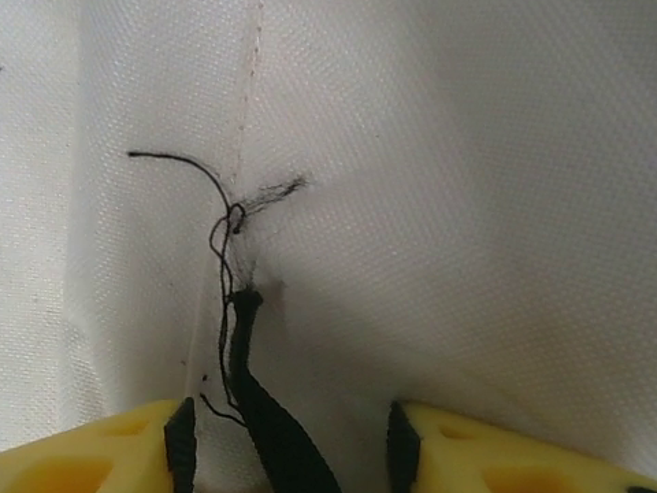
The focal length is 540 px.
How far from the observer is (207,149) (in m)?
0.088

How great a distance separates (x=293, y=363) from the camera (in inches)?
3.73

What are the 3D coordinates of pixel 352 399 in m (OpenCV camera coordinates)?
(0.004, 0.026, 0.093)

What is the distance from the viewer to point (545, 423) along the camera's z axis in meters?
0.080

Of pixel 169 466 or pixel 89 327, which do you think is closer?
pixel 169 466

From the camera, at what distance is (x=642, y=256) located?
0.217 ft

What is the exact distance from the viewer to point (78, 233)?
0.314ft

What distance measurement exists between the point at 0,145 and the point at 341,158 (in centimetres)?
6.7

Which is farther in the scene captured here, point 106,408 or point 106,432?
point 106,408

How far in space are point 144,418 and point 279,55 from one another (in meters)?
0.059

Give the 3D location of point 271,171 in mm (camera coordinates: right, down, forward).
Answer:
(-10, -12, 89)

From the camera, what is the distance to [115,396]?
0.326ft

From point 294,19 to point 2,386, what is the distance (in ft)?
0.304

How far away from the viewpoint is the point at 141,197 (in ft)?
0.294

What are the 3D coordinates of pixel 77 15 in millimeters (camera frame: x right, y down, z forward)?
(-45, -41, 91)

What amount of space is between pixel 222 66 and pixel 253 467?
7.2 centimetres

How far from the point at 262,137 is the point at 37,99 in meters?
0.046

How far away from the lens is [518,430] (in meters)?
0.083

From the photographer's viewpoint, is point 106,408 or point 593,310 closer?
point 593,310

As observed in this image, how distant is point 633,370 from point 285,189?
0.055 m

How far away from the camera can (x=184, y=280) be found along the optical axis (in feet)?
0.307
